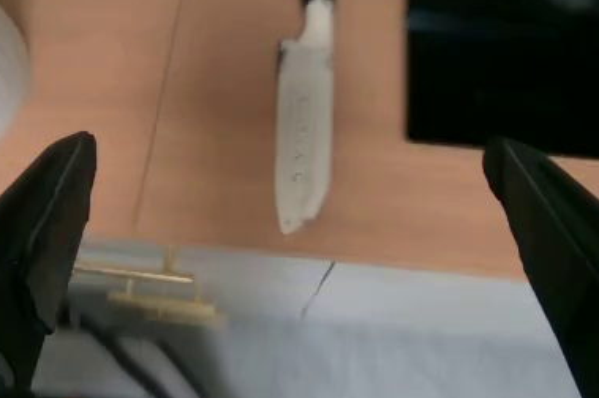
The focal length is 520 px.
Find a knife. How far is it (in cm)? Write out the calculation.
Position in the image: (302, 114)
Edges: (277, 81), (332, 82)
Apparent size = √((332 - 277)² + (82 - 81)²) = 55 px
Real size ≈ 4.3 cm
Distance = focal length · real size / apparent size = 520 · 4.3 / 55 = 40.7 cm
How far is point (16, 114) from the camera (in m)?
0.412
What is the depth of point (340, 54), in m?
0.427
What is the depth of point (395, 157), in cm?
39.8
